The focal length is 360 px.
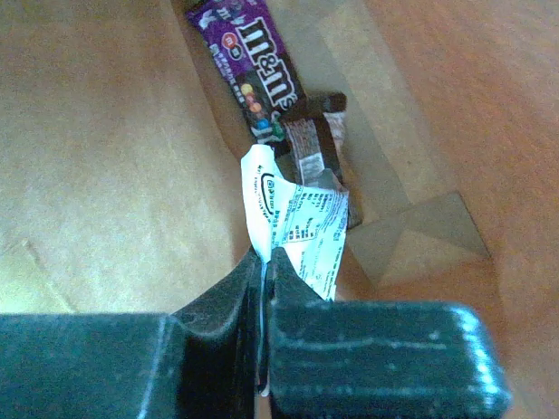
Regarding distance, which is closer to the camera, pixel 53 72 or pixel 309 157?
pixel 53 72

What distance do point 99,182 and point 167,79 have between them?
0.09m

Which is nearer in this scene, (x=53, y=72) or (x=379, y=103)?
(x=53, y=72)

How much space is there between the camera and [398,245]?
34.5 centimetres

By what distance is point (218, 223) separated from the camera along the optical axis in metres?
0.27

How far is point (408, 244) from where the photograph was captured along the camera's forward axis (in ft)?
1.12

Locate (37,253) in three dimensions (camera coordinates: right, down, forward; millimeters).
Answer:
(-138, 25, 202)

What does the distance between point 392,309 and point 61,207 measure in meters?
0.23

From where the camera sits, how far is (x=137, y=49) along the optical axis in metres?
0.24

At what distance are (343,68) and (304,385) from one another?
0.29 metres

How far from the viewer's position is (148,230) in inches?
9.37

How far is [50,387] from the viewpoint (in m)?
0.03

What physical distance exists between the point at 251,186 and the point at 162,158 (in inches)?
5.09

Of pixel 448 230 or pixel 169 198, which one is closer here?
pixel 169 198

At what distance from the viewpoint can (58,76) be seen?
8.41 inches

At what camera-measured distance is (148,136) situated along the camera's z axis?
24.1cm

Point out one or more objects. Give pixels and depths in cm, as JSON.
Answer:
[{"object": "purple candy packet", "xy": [255, 78], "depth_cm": 27.8}, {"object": "brown packet", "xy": [314, 138], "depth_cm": 28.5}]

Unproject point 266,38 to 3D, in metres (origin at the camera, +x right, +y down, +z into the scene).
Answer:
(-0.010, -0.133, 0.275)
